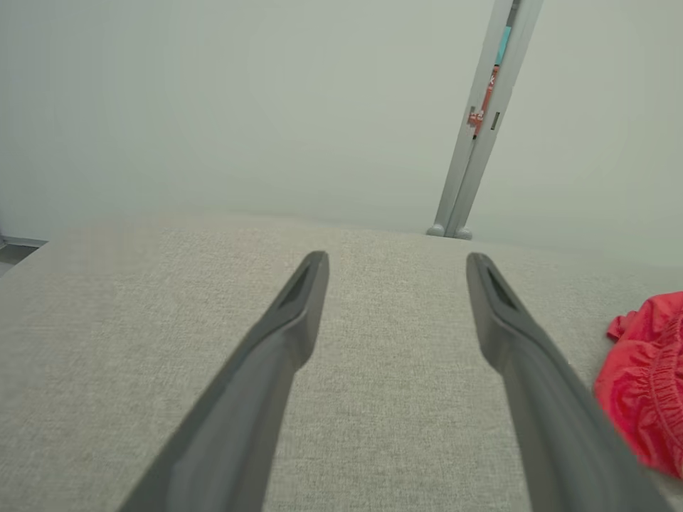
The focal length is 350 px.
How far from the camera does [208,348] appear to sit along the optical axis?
0.903 feet

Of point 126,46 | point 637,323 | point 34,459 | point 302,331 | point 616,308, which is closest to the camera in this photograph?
point 302,331

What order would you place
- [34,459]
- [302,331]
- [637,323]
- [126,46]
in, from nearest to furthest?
[302,331] < [34,459] < [637,323] < [126,46]

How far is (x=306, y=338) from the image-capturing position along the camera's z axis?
0.085m

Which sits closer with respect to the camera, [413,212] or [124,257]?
[124,257]

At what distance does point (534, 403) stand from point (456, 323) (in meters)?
0.261

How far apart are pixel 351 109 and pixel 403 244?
1.142 feet

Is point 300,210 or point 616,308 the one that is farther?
point 300,210

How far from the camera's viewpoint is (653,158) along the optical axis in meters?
0.652

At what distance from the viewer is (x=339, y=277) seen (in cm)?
35.6

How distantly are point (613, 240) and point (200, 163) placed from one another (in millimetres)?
965

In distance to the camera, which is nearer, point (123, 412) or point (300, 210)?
point (123, 412)

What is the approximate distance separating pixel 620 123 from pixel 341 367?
753 mm

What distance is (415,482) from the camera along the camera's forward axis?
0.205m

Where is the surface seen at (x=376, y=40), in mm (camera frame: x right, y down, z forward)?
(61, -378, 585)

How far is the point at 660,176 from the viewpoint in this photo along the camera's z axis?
2.201ft

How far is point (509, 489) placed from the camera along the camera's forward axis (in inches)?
7.98

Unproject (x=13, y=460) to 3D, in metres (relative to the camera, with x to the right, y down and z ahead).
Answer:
(-0.181, 0.113, 0.205)

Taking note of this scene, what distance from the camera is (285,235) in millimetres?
425

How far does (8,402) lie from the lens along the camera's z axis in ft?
0.770

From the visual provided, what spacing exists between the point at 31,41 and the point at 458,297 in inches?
32.78

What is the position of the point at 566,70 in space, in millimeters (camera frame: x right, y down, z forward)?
(419, -349, 579)

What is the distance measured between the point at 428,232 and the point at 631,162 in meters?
0.465
